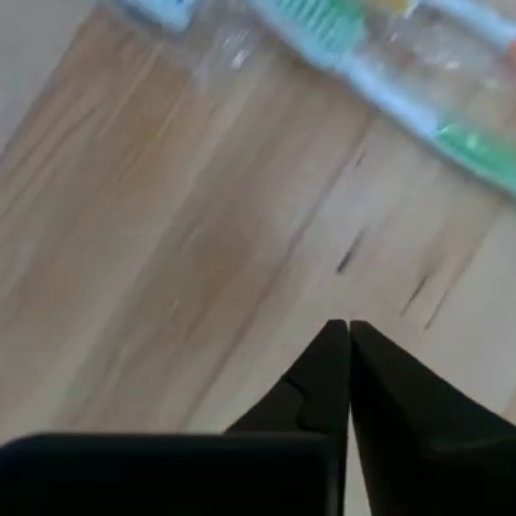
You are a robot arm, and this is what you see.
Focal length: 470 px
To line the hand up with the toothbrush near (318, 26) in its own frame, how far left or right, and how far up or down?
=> Move 7 millimeters left and 71 millimeters up.
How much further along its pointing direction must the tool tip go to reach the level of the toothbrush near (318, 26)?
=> Something like 44 millimeters.
